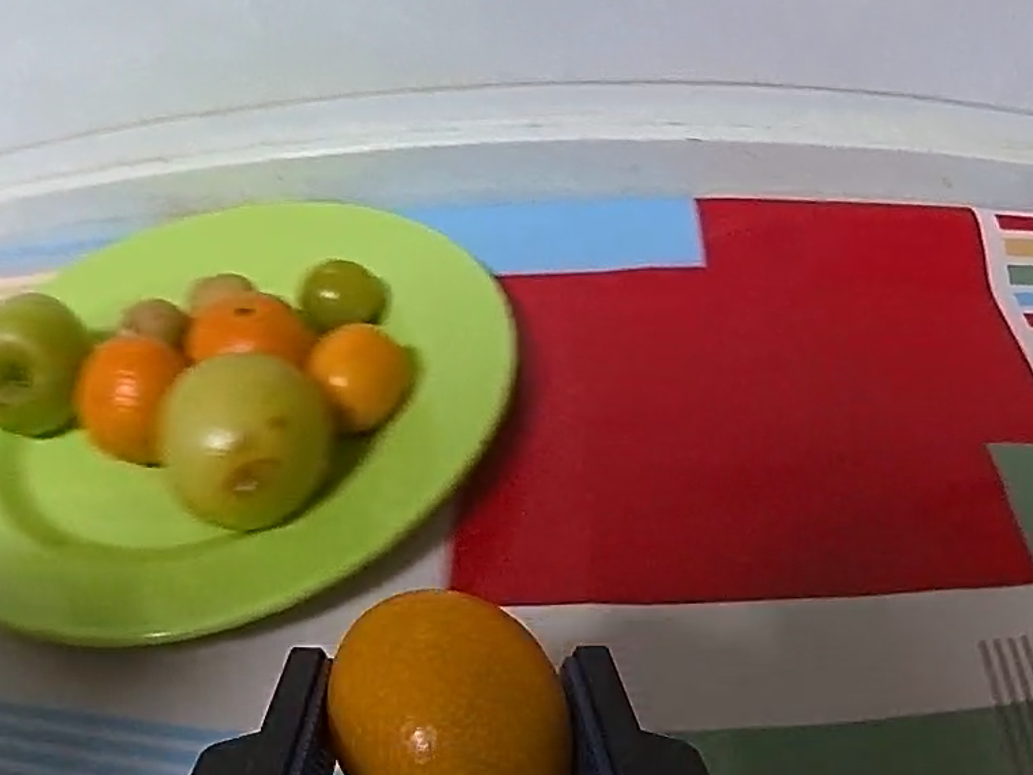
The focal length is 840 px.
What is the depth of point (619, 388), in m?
0.271
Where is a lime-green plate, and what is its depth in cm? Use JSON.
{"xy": [68, 543], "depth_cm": 23.9}
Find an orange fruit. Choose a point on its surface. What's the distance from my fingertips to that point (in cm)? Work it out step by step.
Where the fingertips would meet: pixel (454, 675), depth ≈ 12.9 cm
Orange fruit: pixel (446, 702), depth ≈ 9.9 cm
Ahead = object depth − fingertip depth = 9.9 − 12.9 = -3.0 cm
Right of the fingertips ≈ -0.1 cm
Down from the fingertips ≈ -0.5 cm
Distance = √(ahead² + right² + down²) = √((-3.0)² + (-0.1)² + (-0.5)²) = 3.0 cm
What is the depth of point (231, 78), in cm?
32.9
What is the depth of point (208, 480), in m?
0.211
